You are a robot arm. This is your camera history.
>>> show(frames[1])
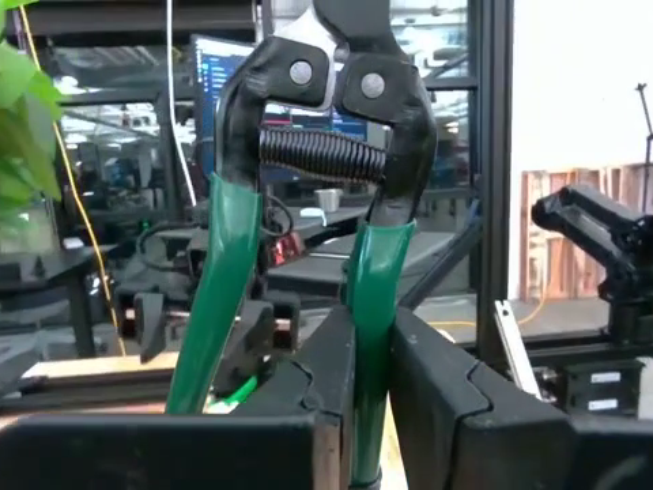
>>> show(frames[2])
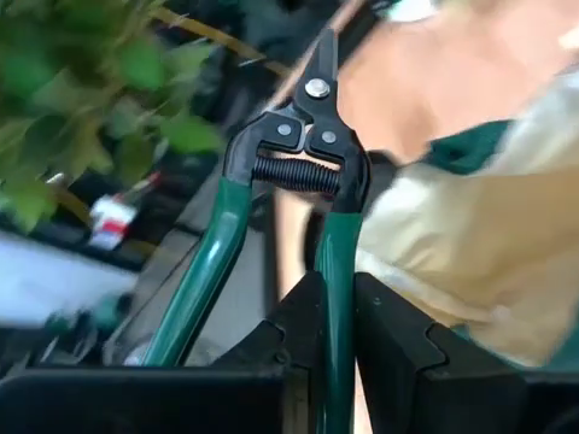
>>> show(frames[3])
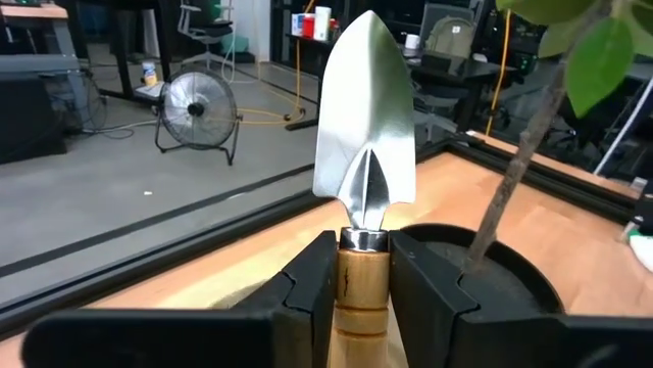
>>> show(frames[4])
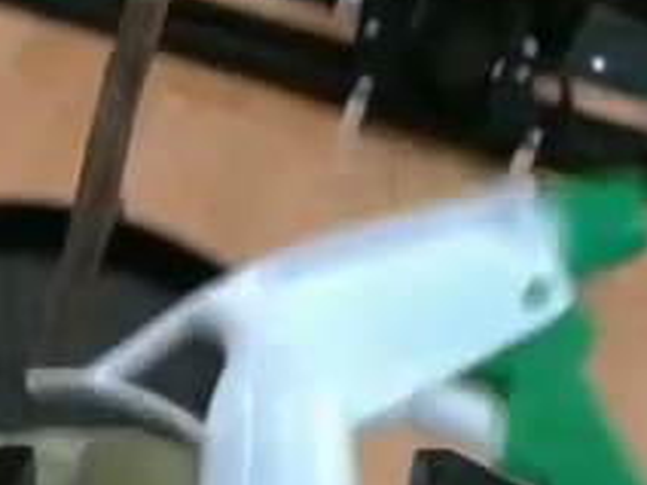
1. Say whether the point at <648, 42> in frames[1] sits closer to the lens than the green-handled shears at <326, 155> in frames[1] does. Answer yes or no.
no
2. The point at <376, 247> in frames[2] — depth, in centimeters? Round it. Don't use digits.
twenty-two centimetres
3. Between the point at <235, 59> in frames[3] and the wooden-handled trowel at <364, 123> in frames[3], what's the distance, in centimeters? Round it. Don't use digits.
five hundred thirteen centimetres
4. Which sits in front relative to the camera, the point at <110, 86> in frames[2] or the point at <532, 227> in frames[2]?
the point at <110, 86> in frames[2]
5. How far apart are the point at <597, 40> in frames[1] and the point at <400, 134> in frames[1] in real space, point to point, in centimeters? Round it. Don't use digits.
three hundred eighty-three centimetres
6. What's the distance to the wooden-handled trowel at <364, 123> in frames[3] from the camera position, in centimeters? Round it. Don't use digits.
eleven centimetres
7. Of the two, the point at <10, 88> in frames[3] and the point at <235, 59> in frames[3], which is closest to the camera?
the point at <10, 88> in frames[3]
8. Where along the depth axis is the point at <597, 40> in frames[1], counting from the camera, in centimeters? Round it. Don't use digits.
three hundred ten centimetres
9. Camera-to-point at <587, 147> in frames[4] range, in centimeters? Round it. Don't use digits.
sixty-eight centimetres
